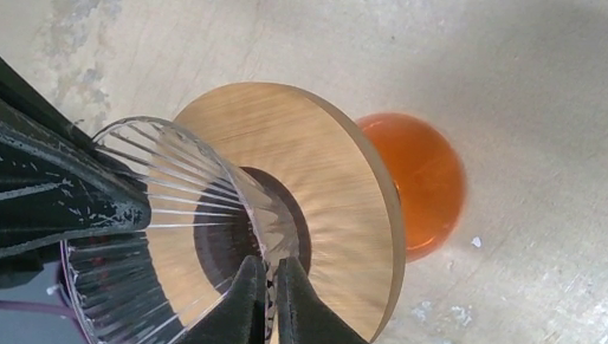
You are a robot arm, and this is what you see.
From the lens, point (424, 149) is about 0.301 metres away.
Of point (53, 343) and point (342, 209), the camera is closer to point (342, 209).
Between point (518, 154) and point (338, 226), the greater distance from the camera belongs to point (518, 154).
In this image, the depth of point (405, 56) is roughly 0.306 metres.
The direct distance between point (114, 166) and point (53, 343) works out to 0.459 metres.
The estimated depth of point (114, 166) from the camera is 0.176 metres.
